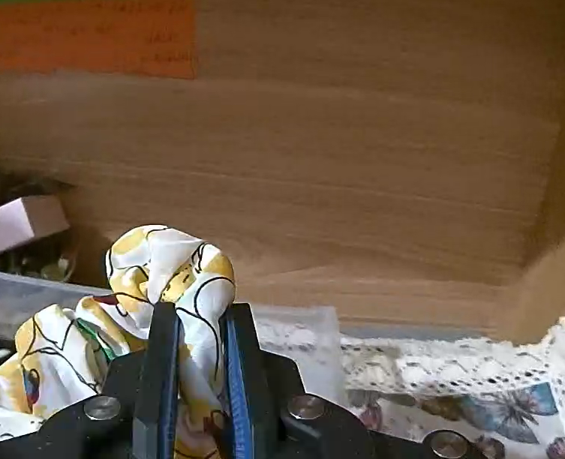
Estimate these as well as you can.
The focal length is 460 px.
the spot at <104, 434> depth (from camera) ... 70 millimetres
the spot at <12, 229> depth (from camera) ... 312 millimetres
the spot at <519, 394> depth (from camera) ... 312 millimetres
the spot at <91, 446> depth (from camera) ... 67 millimetres
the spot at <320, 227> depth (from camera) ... 393 millimetres
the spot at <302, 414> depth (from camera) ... 79 millimetres
